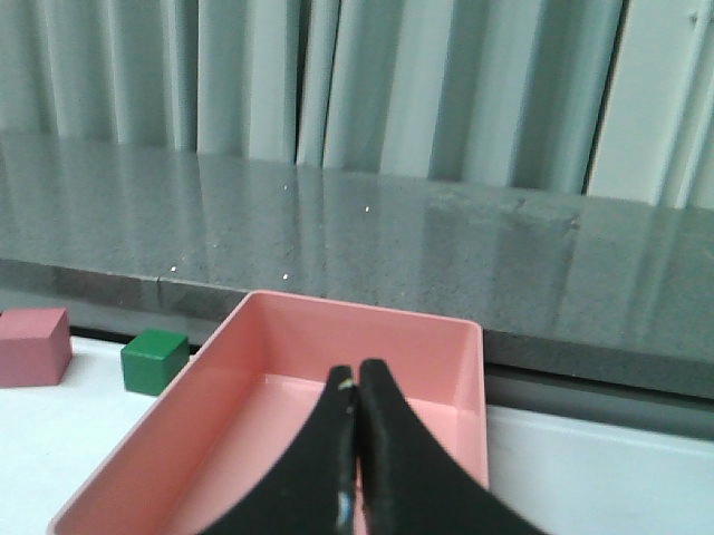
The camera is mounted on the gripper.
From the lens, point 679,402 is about 0.553 m away.
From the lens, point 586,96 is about 1.062 m away.
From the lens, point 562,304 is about 0.619 m away.
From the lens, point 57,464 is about 0.471 m away.
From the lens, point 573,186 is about 1.137 m away.
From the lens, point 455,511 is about 0.064 m away.
